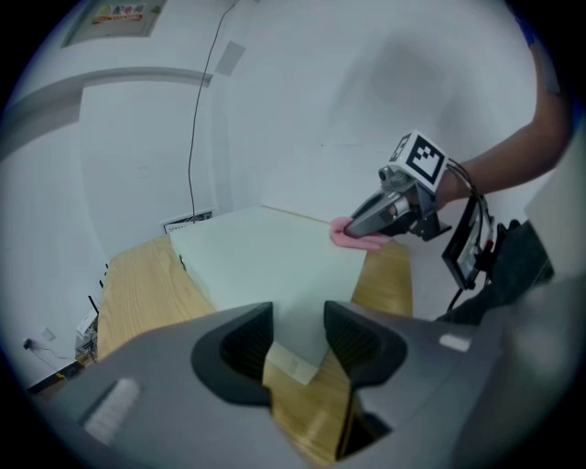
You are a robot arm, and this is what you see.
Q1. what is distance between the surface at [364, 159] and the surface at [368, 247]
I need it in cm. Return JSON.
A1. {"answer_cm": 27.3}

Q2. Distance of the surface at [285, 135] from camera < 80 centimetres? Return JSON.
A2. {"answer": true}

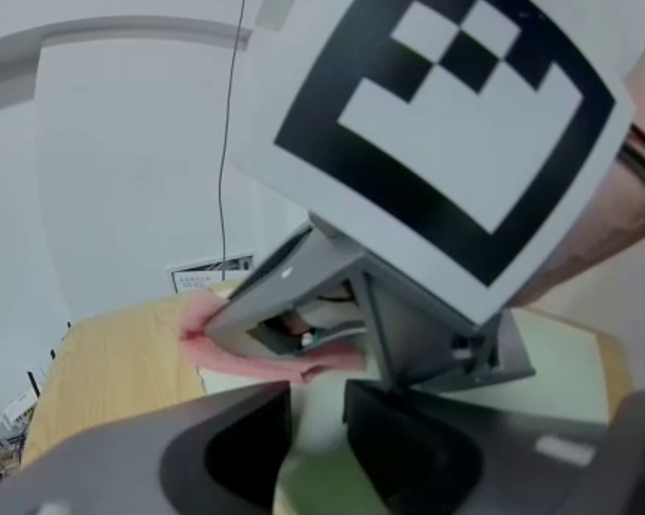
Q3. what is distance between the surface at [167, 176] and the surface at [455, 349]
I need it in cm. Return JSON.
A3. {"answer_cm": 76.0}

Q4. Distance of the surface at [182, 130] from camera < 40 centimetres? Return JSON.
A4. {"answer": false}

